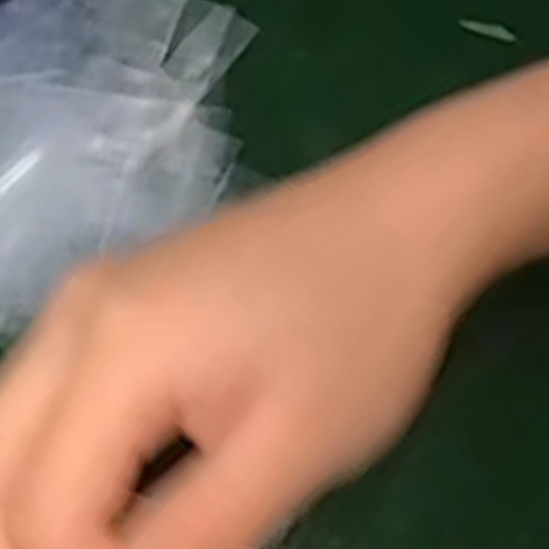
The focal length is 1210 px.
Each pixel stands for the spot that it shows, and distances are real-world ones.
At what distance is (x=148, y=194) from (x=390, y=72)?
7.7 centimetres

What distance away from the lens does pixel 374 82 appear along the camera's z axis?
1.114ft

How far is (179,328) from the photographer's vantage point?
222 millimetres

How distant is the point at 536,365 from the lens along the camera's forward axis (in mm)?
311

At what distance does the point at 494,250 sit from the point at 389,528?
0.268 ft

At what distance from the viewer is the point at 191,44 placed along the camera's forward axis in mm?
346

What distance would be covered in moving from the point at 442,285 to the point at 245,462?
0.177ft

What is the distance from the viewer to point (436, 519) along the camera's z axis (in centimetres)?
29.7

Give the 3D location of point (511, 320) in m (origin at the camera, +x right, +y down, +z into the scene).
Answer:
(0.060, 0.011, 0.315)

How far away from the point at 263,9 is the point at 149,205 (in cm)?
7.2

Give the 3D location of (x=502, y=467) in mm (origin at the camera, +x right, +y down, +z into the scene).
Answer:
(54, 46, 301)

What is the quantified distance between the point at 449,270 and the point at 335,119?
0.329ft

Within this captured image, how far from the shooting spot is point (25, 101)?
336mm

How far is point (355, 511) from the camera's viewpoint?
0.297 metres

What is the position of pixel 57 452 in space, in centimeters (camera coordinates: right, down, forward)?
(-3.9, 3.2, 21.8)

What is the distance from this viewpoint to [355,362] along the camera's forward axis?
23.0 cm

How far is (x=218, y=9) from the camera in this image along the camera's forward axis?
350 mm

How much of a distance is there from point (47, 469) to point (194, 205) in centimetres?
12.2
